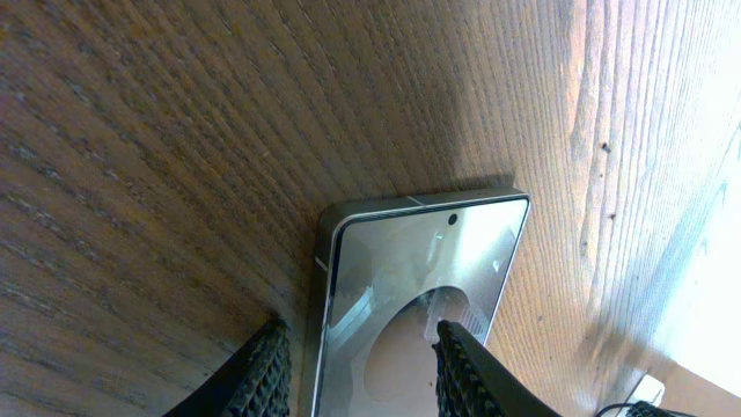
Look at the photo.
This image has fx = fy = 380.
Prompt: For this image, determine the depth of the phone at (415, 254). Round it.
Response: 10 centimetres

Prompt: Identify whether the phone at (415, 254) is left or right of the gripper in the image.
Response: right

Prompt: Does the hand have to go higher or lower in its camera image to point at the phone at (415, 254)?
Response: up

